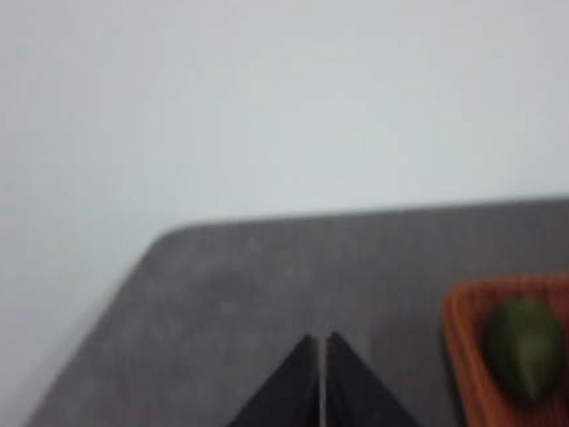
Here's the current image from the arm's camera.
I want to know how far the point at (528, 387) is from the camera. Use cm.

39.3 centimeters

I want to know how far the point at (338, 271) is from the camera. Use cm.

65.1 centimeters

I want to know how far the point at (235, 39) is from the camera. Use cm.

69.5 centimeters

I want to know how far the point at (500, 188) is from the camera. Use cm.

75.1 centimeters

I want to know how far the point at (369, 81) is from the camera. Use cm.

70.5 centimeters

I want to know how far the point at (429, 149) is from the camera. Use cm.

73.5 centimeters

